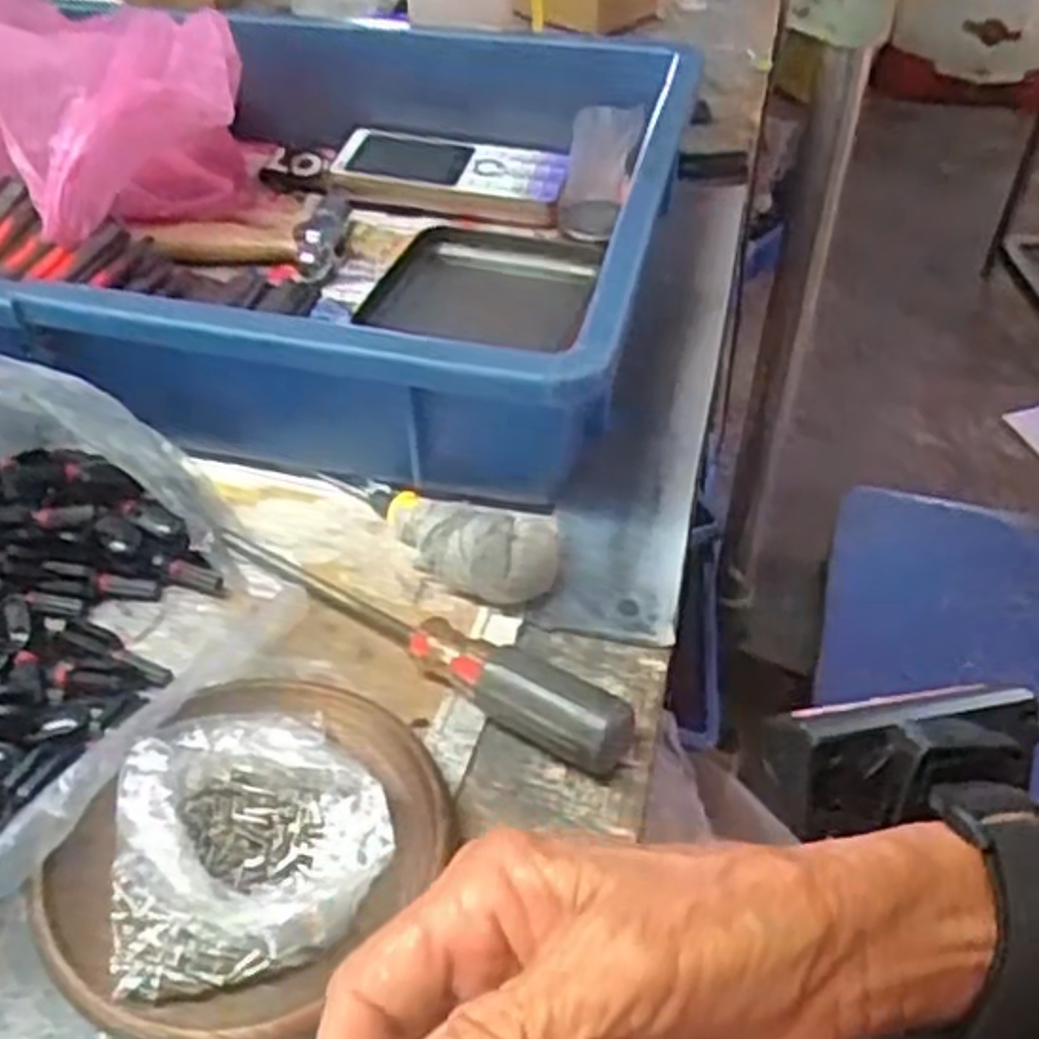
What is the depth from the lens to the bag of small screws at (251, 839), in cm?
31.8
